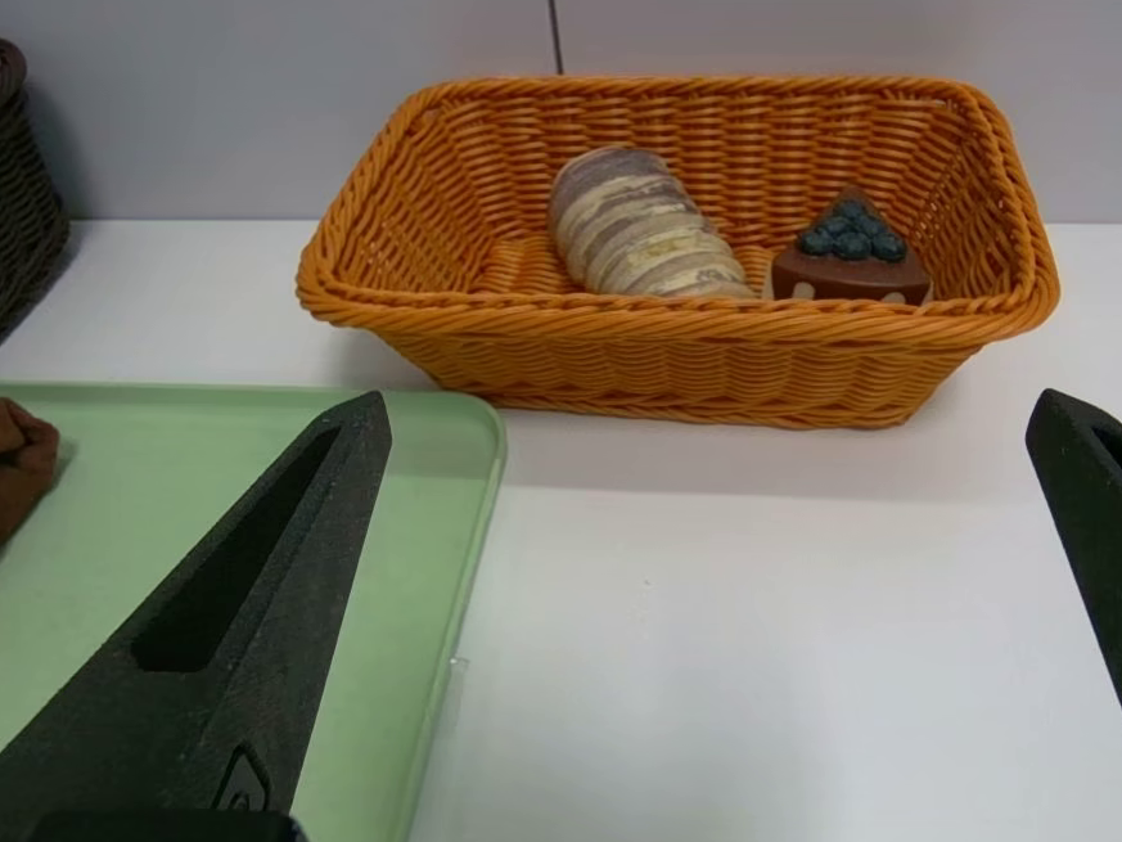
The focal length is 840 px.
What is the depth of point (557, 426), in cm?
39.4
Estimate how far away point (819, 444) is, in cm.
37.7
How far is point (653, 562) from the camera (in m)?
0.338
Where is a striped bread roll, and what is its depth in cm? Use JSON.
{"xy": [635, 238], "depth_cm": 38.7}
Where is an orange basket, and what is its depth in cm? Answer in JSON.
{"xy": [429, 260], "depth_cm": 42.0}
